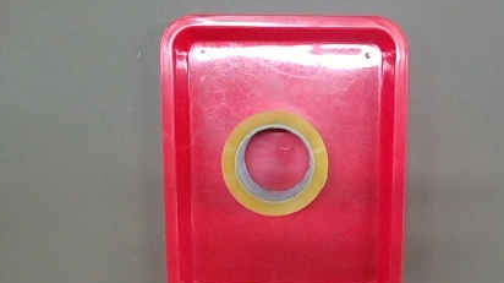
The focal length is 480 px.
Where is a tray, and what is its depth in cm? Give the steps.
Pixel: (181, 226)
Edge pixels: (163, 165), (405, 165)
Span in the image = 405 - 163 = 242 px
Physical span: about 26.6 cm
Depth = focal length * physical span / span in the image = 480 * 26.6 / 242 = 52.8 cm
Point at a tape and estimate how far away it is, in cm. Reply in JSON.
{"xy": [274, 163], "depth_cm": 54.7}
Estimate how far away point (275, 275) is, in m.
0.560
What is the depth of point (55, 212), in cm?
54.7
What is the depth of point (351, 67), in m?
0.536
